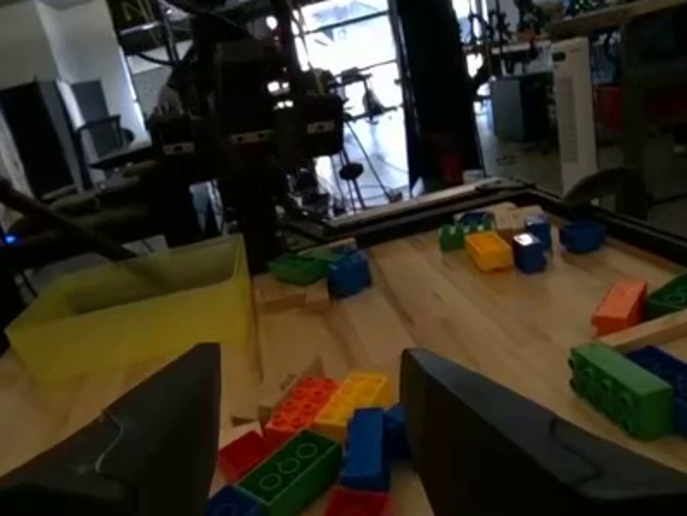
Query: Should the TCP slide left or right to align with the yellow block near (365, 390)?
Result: I'd say right.
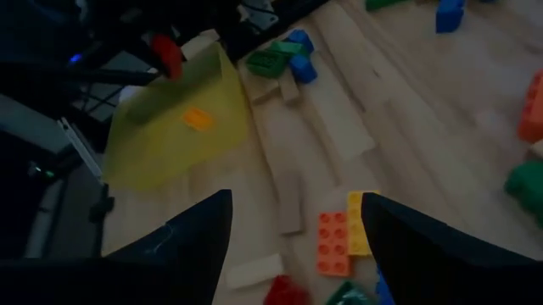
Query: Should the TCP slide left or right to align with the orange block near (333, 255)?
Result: I'd say right.
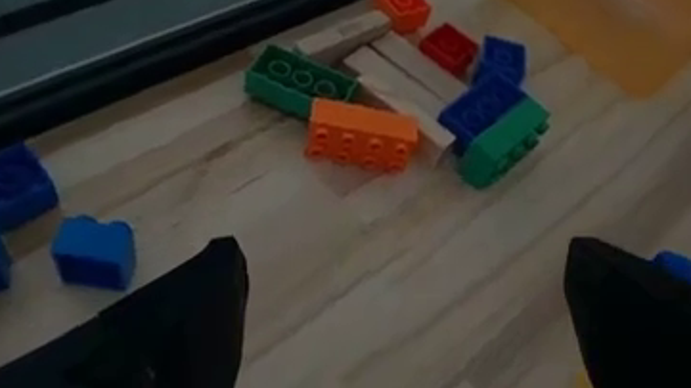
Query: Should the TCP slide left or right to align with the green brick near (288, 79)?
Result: I'd say left.
